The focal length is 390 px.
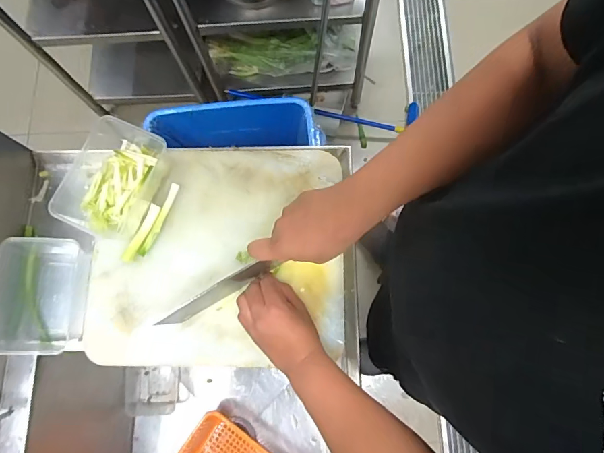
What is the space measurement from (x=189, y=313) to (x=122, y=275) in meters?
0.126

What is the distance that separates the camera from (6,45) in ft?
4.632

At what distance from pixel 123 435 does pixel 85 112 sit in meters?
1.218

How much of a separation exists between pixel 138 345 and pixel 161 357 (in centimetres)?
4.0

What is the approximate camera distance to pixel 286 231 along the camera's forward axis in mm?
456

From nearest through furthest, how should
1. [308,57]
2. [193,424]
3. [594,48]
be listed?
1. [594,48]
2. [193,424]
3. [308,57]

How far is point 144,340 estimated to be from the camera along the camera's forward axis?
1.917 feet

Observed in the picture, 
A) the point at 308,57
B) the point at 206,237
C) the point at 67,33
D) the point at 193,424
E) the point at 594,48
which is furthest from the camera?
the point at 308,57

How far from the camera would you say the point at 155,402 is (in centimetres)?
97.5

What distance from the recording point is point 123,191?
607 mm

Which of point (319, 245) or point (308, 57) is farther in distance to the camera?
point (308, 57)

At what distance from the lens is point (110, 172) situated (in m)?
0.616

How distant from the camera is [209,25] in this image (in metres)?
1.126

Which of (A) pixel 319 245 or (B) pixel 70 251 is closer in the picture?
(A) pixel 319 245

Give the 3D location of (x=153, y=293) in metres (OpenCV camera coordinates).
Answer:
(-0.227, 0.102, 0.603)

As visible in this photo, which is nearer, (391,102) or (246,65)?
(246,65)

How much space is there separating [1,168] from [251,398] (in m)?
0.726

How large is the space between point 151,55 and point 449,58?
1.189 meters

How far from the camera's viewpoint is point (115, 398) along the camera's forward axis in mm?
954

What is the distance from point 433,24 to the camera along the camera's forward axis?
1.681m

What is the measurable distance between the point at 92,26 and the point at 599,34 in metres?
1.280

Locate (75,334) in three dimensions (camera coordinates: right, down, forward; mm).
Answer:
(-365, 173, 636)

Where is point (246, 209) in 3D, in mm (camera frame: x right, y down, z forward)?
(-88, -26, 626)
